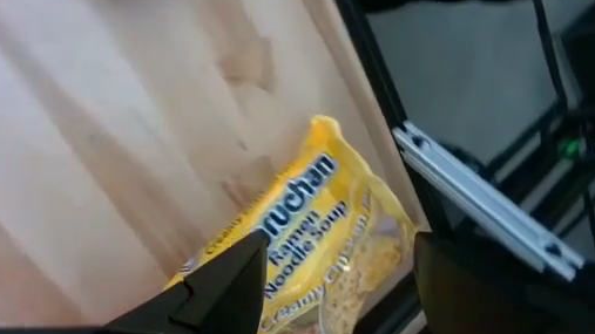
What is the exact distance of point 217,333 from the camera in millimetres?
64

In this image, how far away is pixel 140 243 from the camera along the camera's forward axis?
0.695 ft

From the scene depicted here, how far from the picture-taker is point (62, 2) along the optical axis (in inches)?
7.52

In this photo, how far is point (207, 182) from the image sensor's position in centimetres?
22.8

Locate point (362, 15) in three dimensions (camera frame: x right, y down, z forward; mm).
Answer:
(46, -108, 273)

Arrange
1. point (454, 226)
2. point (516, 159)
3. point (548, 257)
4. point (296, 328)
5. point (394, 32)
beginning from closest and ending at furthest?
point (296, 328) < point (548, 257) < point (394, 32) < point (454, 226) < point (516, 159)

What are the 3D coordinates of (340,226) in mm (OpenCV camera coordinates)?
(26, 35, 223)

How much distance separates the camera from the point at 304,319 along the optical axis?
0.703 feet

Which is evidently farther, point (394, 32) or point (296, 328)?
point (394, 32)

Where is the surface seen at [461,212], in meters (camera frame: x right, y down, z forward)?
(0.143, 0.040, 0.324)

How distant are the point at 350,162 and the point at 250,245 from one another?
14.8 cm

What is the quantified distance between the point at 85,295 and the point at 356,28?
23.8 cm

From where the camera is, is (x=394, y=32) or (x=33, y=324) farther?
(x=394, y=32)

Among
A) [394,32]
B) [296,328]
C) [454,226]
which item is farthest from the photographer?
[454,226]

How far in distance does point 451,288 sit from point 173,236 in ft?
0.570

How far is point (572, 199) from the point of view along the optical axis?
39.9cm

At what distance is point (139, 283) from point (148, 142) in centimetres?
7.9

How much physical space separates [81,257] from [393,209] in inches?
7.27

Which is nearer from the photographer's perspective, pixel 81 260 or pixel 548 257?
pixel 81 260

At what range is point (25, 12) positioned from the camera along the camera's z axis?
0.184 m

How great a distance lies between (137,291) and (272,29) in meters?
0.175

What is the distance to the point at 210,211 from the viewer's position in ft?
0.753

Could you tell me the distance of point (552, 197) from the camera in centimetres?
38.7
